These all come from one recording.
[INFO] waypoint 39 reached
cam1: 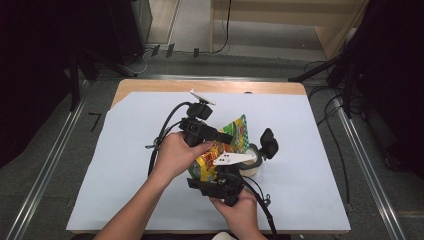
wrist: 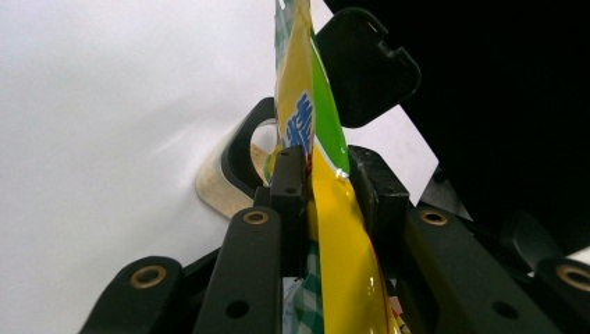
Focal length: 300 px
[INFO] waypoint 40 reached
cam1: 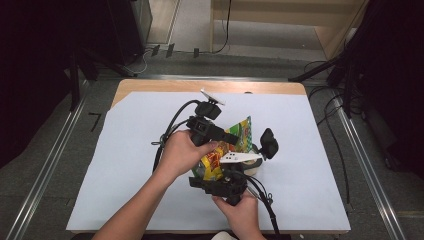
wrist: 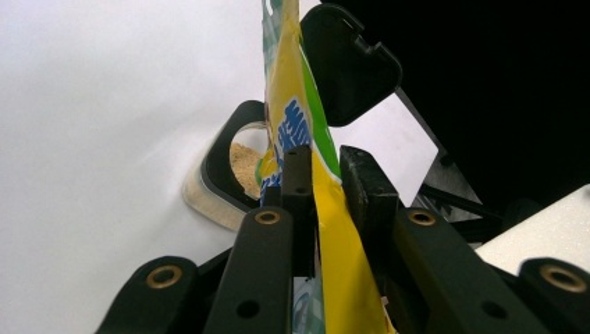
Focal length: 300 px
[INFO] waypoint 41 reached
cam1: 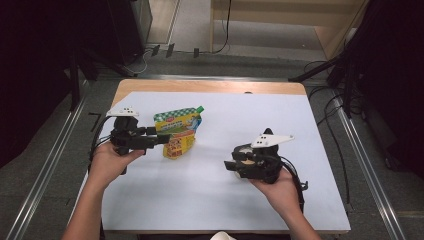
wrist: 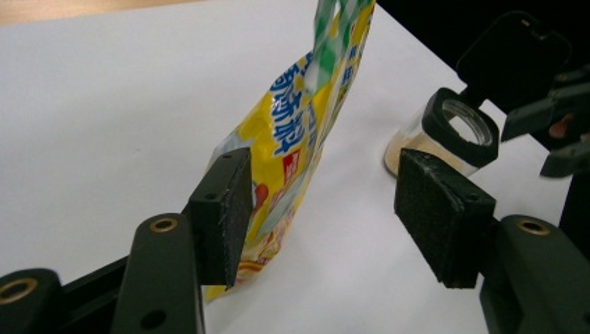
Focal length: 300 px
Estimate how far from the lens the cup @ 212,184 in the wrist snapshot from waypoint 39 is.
23.1 cm.

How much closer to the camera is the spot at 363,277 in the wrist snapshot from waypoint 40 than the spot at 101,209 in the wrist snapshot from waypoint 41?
13.1 cm.

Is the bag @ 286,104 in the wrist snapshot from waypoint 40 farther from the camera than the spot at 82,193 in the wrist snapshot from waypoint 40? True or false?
False.

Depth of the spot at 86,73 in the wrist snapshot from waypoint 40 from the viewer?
24.0 cm.

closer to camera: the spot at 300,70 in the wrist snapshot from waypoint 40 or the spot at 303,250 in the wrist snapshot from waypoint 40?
The spot at 303,250 in the wrist snapshot from waypoint 40.

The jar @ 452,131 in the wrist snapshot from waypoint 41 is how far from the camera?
26.5 cm.

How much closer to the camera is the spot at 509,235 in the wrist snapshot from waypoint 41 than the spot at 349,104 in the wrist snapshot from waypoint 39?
15.9 cm.

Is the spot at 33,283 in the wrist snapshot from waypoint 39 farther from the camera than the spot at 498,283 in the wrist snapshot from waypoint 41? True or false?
True.

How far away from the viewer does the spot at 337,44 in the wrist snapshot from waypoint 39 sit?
19.8 cm.

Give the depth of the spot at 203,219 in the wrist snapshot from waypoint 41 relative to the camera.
7.5 cm.

